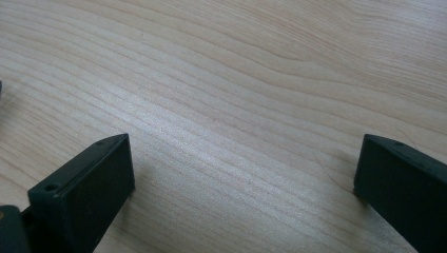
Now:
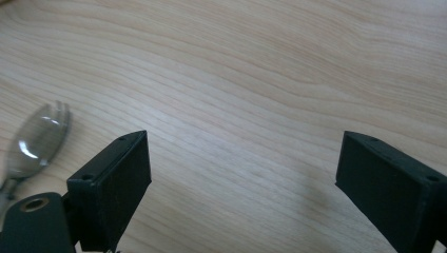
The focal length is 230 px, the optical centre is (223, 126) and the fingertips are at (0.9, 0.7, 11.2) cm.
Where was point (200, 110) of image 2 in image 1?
[165, 85]
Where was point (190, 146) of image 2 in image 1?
[149, 126]
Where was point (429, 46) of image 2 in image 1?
[429, 25]
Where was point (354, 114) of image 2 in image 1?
[345, 95]
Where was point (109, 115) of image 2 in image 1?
[54, 89]
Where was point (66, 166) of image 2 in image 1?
out of view
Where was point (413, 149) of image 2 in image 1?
[412, 136]
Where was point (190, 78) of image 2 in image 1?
[156, 50]
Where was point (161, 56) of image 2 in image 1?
[124, 24]
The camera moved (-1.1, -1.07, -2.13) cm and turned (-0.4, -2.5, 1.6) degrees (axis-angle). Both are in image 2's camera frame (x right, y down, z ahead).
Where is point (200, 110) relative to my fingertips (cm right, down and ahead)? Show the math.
Same point in image 1: (165, 85)
Lens distortion: small
Corrected for the turn = (165, 85) rotated by (0.4, 2.5, -1.6) degrees = (174, 85)
Parallax in x = 174 - 200 = -26 px
Pixels from centre = 174 - 223 = -49 px
Depth = (focal length * move right - pixels from centre * move ahead) / parallax = (230 * (-1.1) - (-49) * (-2.13)) / (-26) = (-253 - 104.37) / (-26) = -357.37 / (-26) = 13.7 cm
Right of the camera = (x - centre x) * depth / focal length = (200 - 223) * 13.7 / 230 = -1.4 cm
Down from the camera = (y - centre y) * depth / focal length = (110 - 126) * 13.7 / 230 = -1.0 cm
Offset = (right, down, depth) - fingertips = (-1.4, -1.0, 13.7) - (0.9, 0.7, 11.2) = (-2.3, -1.7, 2.5) cm
If I closed now, would that point be between the fingertips? no
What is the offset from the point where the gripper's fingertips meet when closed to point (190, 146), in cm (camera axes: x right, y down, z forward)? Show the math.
Same point in image 1: (149, 126)
Lens distortion: small
Corrected for the turn = (149, 126) rotated by (0.4, 2.5, -1.6) degrees = (160, 126)
Parallax in x = 160 - 190 = -30 px
Pixels from centre = 160 - 223 = -63 px
Depth = (focal length * move right - pixels from centre * move ahead) / parallax = (230 * (-1.1) - (-63) * (-2.13)) / (-30) = (-253 - 134.19) / (-30) = -387.19 / (-30) = 12.9 cm
Right of the camera = (x - centre x) * depth / focal length = (190 - 223) * 12.9 / 230 = -1.9 cm
Down from the camera = (y - centre y) * depth / focal length = (146 - 126) * 12.9 / 230 = 1.1 cm
Offset = (right, down, depth) - fingertips = (-1.9, 1.1, 12.9) - (0.9, 0.7, 11.2) = (-2.8, 0.4, 1.7) cm
If I closed now, would that point be between the fingertips? maybe
